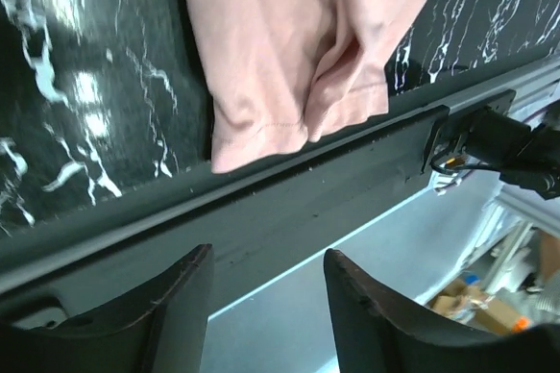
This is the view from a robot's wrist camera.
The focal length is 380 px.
How far does the hand have to reach forward to get level with the pink cloth at 297,43? In centimeters, please.
=> 15.2 cm
In the left-right direction, how far is the pink cloth at 297,43 from the fingers? In centimeters, please.
=> right 1.6 cm
